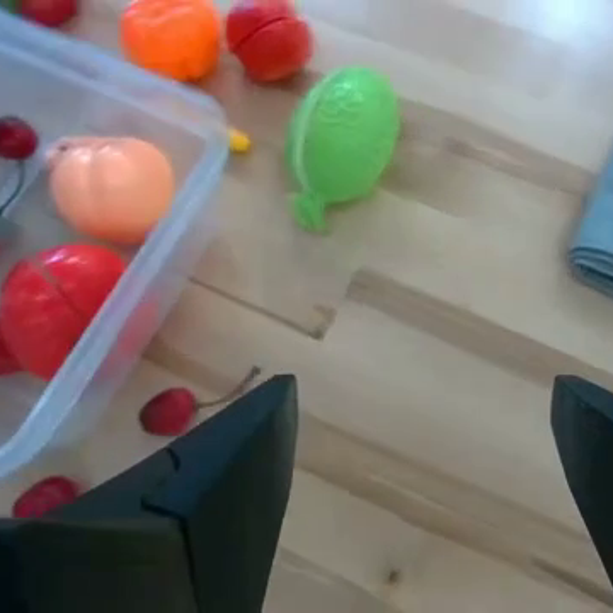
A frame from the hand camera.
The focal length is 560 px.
Horizontally, the red fruit @ (58,283) is offset from the gripper to the left.
In this image, the lime-green fruit @ (346,121) sits on the gripper's left.
Relative to the end effector, the orange fruit @ (169,26) falls on the left.
